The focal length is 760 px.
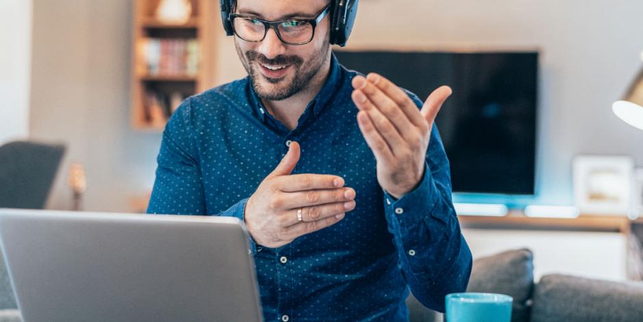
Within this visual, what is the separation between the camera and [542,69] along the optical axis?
4.34m

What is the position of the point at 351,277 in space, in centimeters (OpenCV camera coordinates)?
(5, 21, 136)

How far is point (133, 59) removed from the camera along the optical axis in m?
4.75

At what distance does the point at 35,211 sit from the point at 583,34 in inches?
156

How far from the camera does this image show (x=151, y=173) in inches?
187

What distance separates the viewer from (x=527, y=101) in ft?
13.9

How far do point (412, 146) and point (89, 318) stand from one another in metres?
0.46

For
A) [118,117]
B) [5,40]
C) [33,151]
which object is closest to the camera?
[33,151]

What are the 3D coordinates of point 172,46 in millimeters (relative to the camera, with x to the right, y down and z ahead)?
(-872, -671, 4426)

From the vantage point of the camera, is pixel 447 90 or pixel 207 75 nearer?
pixel 447 90

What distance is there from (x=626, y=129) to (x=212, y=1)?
2554 millimetres

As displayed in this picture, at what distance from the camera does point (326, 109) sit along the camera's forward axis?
57.6 inches

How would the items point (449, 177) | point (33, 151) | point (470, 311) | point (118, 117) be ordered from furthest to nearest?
point (118, 117), point (33, 151), point (449, 177), point (470, 311)

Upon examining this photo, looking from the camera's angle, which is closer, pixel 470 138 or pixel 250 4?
pixel 250 4

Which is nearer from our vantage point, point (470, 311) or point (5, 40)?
point (470, 311)

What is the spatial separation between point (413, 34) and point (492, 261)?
2.94 meters

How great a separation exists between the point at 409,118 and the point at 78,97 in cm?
378

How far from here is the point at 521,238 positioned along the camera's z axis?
13.4ft

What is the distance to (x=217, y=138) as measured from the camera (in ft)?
4.85

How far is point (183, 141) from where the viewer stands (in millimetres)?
1476

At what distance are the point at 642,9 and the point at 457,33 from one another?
40.7 inches

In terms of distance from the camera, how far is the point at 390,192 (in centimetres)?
108

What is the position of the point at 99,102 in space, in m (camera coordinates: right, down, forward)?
(-1.34, -0.35, 4.57)
